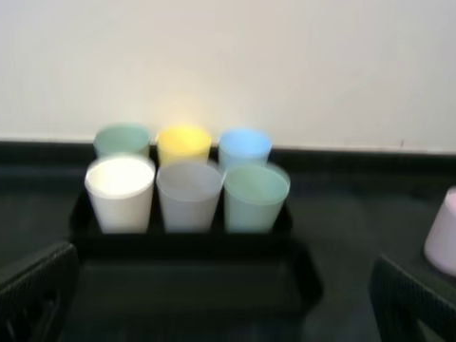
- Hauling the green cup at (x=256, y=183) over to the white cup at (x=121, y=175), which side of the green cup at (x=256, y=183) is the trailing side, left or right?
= right
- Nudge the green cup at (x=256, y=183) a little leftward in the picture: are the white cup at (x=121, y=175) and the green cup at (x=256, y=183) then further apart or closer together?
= closer together
